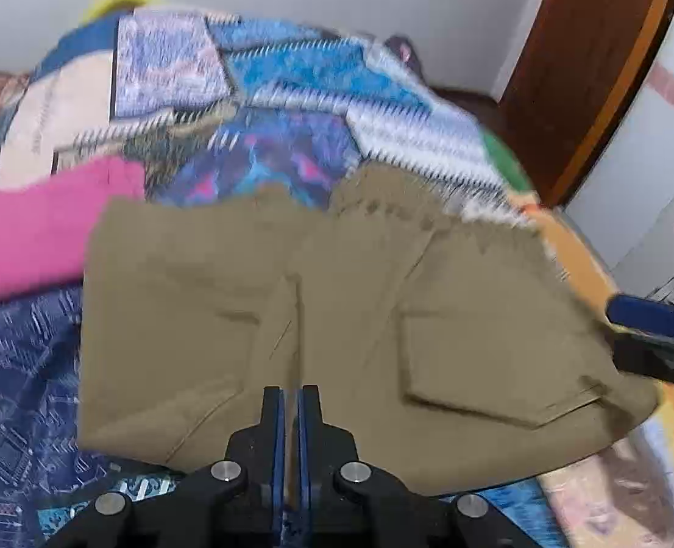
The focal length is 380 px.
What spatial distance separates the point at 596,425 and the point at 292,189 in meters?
0.269

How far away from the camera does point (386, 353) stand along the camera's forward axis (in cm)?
15.1

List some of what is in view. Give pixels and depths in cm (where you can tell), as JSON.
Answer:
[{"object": "patchwork quilt", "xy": [281, 94], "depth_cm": 35.9}, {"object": "wooden door", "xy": [598, 46]}, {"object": "pink garment", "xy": [13, 241], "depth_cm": 22.5}]

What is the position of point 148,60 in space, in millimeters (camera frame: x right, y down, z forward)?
(-274, -337, 454)

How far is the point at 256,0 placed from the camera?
1.212 metres

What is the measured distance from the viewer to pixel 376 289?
0.566ft

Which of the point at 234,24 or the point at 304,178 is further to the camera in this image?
the point at 234,24

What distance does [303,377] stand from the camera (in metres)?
0.139

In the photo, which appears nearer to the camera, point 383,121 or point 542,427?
point 542,427

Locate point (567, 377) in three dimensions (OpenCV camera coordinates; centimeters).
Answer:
(11.6, 4.8, 15.5)

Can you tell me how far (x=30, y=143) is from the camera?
341mm

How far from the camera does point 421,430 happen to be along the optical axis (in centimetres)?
13.0

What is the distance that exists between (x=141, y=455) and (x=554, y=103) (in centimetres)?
237.6

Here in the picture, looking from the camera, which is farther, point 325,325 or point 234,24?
point 234,24

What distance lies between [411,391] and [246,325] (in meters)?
0.078

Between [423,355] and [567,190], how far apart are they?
146.9 centimetres

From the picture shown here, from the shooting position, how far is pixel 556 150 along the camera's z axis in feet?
6.002

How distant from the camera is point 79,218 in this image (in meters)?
0.260
